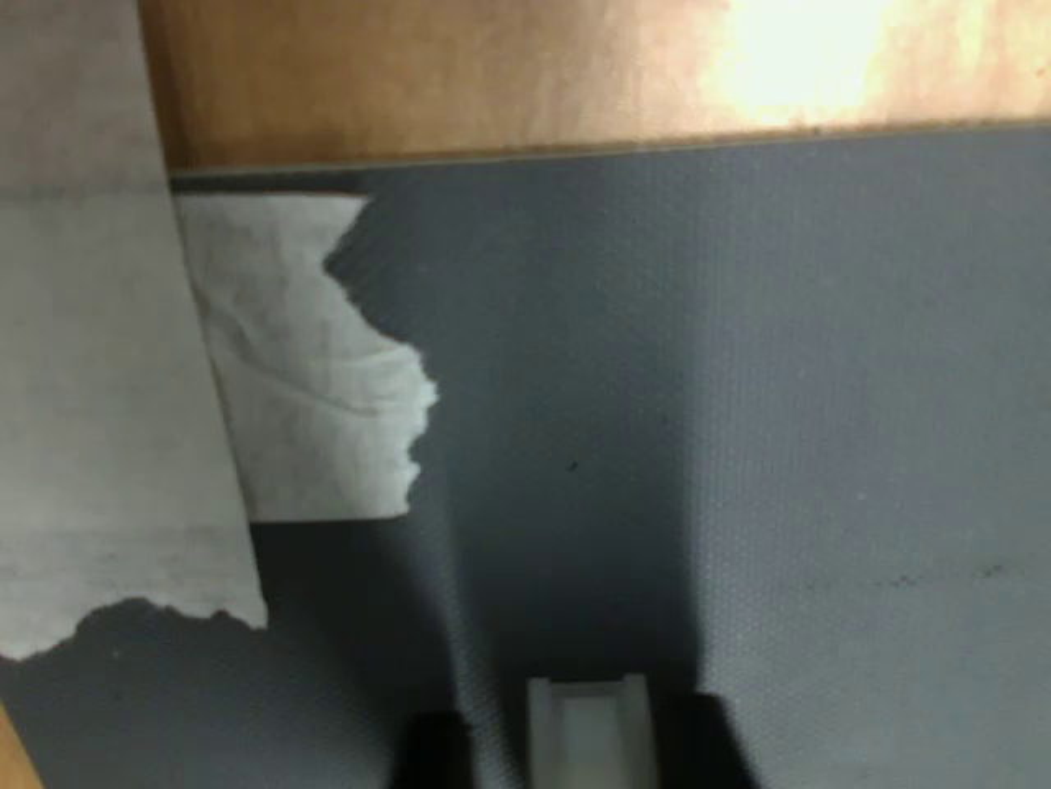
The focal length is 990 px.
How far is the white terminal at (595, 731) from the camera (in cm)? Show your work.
True size ≈ 1.2 cm
Opposite edges: (528, 733), (655, 731)
Size in pixels = √((655 - 528)² + (733 - 731)²) = 127 px
Distance = focal length × true size / size in pixels = 990 × 1.2 / 127 = 9.4 cm
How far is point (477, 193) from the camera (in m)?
0.074
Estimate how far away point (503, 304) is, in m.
0.079
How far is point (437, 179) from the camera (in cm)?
7.3
